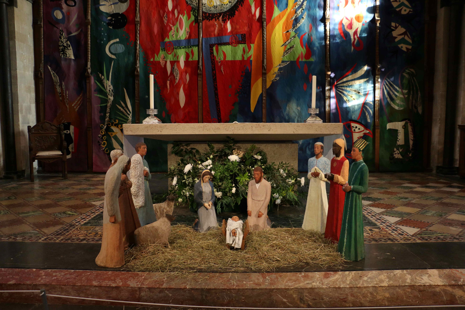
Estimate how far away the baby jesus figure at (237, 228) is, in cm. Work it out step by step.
Edge pixels: (236, 216), (235, 247)
Actual span ≈ 29.4 cm
Span in pixels = sqrt((236 - 235)^2 + (247 - 216)^2) = 31 px
Focal length ≈ 290 px
Depth = focal length * actual span / span in pixels = 290 * 29.4 / 31 = 275.0 cm
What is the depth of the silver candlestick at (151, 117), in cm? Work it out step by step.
Edge pixels: (142, 121), (161, 121)
Actual span ≈ 24.2 cm
Span in pixels = 161 - 142 = 19 px
Depth = focal length * actual span / span in pixels = 290 * 24.2 / 19 = 369.4 cm
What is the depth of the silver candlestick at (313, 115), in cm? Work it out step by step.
Edge pixels: (303, 121), (322, 121)
Actual span ≈ 24.5 cm
Span in pixels = 322 - 303 = 19 px
Depth = focal length * actual span / span in pixels = 290 * 24.5 / 19 = 373.9 cm
